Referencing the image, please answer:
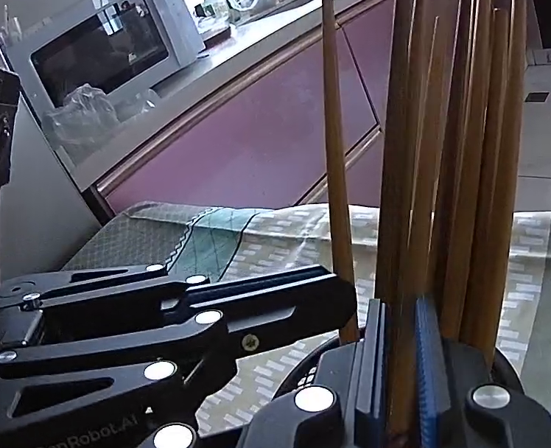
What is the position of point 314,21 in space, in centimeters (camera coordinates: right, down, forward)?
(7.5, -47.8, 100.0)

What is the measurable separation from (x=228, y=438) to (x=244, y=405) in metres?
0.220

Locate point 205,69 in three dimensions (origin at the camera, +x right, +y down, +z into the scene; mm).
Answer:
(-154, -305, 876)

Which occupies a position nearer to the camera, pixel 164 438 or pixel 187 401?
pixel 164 438

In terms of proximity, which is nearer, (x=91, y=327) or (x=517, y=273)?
(x=91, y=327)

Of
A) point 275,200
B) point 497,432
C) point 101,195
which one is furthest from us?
point 275,200

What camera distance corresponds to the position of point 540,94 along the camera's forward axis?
176.1cm

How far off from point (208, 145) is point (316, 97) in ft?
1.052

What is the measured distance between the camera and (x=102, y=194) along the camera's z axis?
0.735 m

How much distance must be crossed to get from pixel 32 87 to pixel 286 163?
0.586m

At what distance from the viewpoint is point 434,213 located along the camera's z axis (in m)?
0.129

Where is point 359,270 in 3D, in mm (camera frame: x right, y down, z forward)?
(61, 34, 331)

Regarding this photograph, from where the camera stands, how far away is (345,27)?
42.41 inches

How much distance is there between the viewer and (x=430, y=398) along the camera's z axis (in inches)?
3.07

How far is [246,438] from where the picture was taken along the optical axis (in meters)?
0.074

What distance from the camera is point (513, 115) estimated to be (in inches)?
4.36

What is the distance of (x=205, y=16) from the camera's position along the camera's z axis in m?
1.451

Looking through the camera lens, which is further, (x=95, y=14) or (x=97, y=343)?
(x=95, y=14)

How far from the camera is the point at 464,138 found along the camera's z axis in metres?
0.119

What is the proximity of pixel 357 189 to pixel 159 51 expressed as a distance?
24.06 inches

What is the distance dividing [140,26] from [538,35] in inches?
78.10

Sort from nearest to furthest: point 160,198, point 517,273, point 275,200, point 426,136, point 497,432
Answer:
point 497,432
point 426,136
point 517,273
point 160,198
point 275,200

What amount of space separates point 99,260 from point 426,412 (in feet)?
1.791
